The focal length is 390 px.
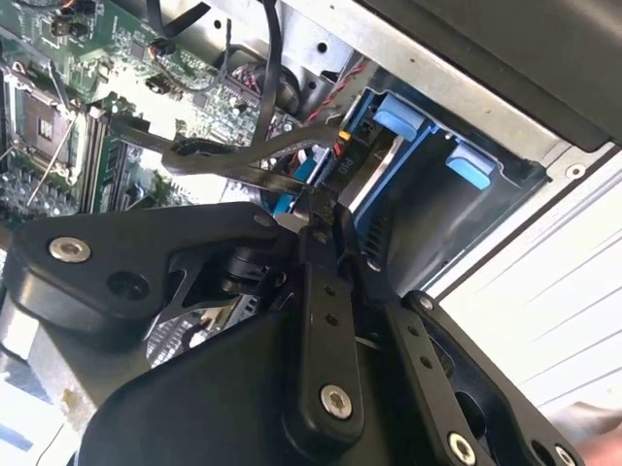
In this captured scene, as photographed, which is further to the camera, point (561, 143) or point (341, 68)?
point (341, 68)

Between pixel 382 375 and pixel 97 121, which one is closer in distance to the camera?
pixel 382 375

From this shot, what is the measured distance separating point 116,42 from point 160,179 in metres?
0.12

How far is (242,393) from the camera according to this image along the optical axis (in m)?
0.07

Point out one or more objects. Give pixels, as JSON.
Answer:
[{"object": "black flat disk wire", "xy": [209, 160]}]

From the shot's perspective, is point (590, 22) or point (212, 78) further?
point (212, 78)

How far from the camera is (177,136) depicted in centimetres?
32.6

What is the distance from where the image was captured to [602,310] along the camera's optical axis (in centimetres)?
33.9

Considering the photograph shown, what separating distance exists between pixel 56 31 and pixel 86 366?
0.32 metres

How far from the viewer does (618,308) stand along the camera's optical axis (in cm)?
33.3

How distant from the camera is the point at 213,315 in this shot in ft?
1.39

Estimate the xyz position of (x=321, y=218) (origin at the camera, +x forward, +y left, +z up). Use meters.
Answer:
(0.136, -0.004, 0.005)

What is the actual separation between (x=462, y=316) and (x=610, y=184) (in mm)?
175

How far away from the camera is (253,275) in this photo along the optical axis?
0.364 feet

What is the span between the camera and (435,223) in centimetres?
20.5

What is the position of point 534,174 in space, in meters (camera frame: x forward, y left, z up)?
(0.134, -0.079, 0.020)

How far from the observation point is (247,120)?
0.990 ft

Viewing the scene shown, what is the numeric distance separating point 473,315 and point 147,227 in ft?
1.20
